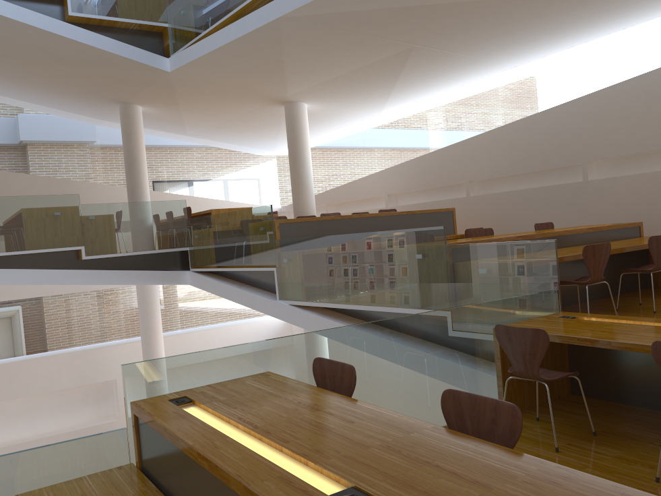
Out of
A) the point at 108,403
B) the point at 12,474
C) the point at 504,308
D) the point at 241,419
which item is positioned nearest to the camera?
the point at 241,419

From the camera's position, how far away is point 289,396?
9.03ft

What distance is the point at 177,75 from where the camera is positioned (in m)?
9.72

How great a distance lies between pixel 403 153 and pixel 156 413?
9.53 metres

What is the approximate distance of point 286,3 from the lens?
270 inches

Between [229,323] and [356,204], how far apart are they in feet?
15.1

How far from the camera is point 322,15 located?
22.8 feet

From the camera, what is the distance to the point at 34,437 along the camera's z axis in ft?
41.1

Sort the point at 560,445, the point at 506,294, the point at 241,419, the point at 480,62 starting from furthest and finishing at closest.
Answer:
1. the point at 480,62
2. the point at 506,294
3. the point at 560,445
4. the point at 241,419

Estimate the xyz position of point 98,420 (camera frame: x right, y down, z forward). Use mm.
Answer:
(-5191, 3860, 13325)

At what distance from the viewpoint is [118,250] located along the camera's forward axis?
29.6ft

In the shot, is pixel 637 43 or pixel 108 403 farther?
pixel 108 403

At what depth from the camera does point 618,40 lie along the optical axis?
7.83m

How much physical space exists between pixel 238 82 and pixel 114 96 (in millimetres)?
2940

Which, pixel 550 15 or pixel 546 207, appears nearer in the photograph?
pixel 550 15

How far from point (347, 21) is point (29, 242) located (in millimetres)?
5277

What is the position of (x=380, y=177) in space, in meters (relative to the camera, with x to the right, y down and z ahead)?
(1.00, -1.42, 12.04)

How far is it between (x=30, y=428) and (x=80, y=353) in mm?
1866

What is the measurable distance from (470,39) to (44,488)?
23.5 ft

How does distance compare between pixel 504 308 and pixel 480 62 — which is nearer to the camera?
pixel 504 308

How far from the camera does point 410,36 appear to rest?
25.3ft

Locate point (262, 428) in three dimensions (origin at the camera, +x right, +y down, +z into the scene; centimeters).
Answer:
(-26, 70, 232)

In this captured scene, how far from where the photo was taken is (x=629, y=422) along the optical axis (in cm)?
374
